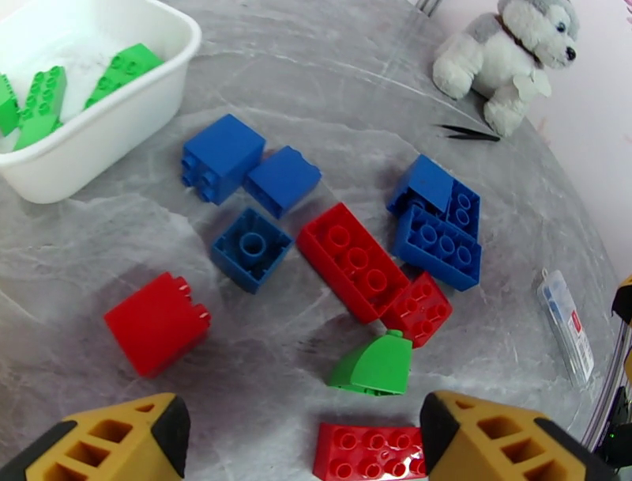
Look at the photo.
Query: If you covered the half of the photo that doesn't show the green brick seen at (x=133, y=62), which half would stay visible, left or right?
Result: left
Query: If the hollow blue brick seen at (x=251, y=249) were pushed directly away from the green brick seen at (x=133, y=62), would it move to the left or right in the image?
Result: right
